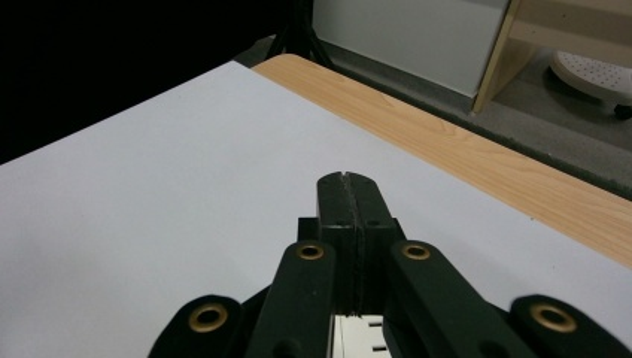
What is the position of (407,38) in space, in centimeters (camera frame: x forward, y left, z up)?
(139.9, -40.0, 60.9)

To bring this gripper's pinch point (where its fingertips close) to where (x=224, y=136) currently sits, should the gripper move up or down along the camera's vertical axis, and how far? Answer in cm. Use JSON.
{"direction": "up", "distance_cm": 5.1}

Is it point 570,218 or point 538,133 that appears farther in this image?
point 538,133

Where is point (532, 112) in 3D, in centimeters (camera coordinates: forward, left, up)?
(138.5, -93.6, 28.4)

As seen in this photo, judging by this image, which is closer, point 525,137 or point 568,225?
point 568,225

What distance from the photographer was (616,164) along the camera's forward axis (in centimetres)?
115.9

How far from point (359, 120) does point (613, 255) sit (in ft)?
0.85

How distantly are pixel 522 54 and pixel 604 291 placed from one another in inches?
62.15

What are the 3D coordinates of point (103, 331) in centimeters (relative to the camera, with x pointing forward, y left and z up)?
(20.9, 13.7, -9.9)

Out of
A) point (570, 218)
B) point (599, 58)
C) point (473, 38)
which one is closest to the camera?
point (570, 218)

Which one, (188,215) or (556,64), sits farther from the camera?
(556,64)

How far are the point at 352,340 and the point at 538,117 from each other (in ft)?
5.07

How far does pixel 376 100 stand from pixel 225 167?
0.695 ft

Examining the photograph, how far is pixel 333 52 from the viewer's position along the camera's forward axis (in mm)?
1728

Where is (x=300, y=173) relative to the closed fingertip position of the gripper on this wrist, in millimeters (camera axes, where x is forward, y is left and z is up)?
(189, 23, 11)

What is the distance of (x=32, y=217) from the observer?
278 mm

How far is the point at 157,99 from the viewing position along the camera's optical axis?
1.319 feet

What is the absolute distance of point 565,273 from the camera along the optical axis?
0.22 m

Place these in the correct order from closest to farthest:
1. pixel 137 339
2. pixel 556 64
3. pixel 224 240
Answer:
pixel 137 339, pixel 224 240, pixel 556 64

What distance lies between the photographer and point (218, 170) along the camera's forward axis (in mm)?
308

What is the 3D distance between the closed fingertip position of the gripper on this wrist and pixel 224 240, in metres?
0.17

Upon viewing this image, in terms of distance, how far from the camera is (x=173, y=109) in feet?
1.26

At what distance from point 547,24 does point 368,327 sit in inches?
50.44

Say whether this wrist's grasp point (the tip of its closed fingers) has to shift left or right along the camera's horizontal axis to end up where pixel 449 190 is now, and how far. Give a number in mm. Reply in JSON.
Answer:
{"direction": "right", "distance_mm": 107}

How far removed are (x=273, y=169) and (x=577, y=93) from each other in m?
1.74

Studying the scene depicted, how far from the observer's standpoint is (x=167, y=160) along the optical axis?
1.059 feet

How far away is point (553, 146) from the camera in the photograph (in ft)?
4.06
